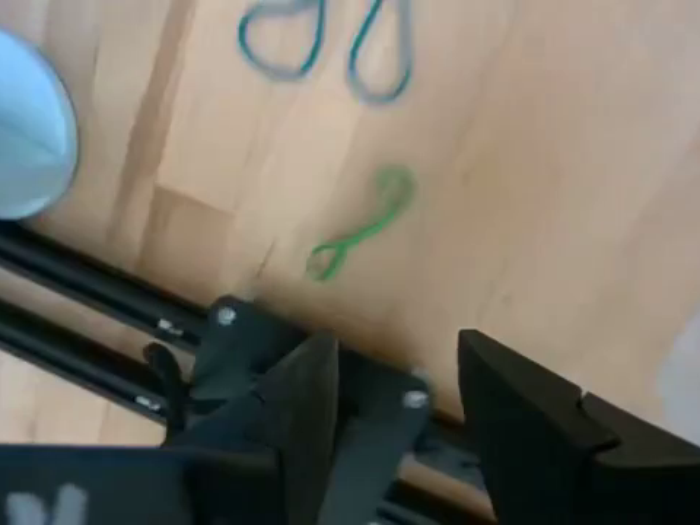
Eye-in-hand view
Question: Check whether the distance from the camera to the surface at (76, 321) exceeds 12 centimetres.
A) No B) Yes
Answer: B

Question: I'm wondering how far the surface at (241, 239) is from the surface at (76, 321).
A) 25 centimetres B) 12 centimetres C) 6 centimetres
Answer: B

Question: In this picture, how far from the camera is the black frame rail at (53, 337)?
A) 27 centimetres B) 17 centimetres
Answer: A

